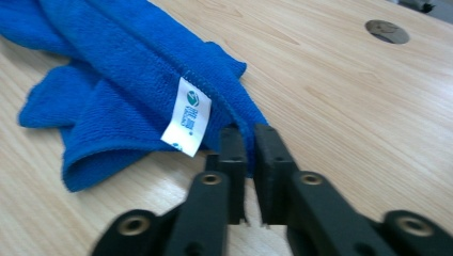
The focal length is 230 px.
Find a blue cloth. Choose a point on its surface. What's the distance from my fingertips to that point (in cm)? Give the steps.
Where the fingertips would meet: pixel (244, 141), depth ~ 11.2 cm
Blue cloth: pixel (104, 97), depth ~ 13.2 cm
Ahead = object depth - fingertip depth = 13.2 - 11.2 = 2.0 cm
Right of the fingertips ~ -7.9 cm
Down from the fingertips ~ -2.4 cm
Total distance = sqrt(ahead**2 + right**2 + down**2) = sqrt(2.0**2 + (-7.9)**2 + (-2.4)**2) = 8.5 cm
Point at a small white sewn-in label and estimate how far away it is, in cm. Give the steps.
Pixel: (183, 134)
Edges: (178, 149), (197, 89)
Size in the image = sqrt((197 - 178)**2 + (149 - 89)**2) = 63 px
Real size ~ 3.0 cm
Distance from the camera = focal length * real size / size in the image = 230 * 3.0 / 63 = 11.0 cm
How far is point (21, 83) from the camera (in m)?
0.173
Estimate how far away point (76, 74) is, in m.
0.168
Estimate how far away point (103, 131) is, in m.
0.109
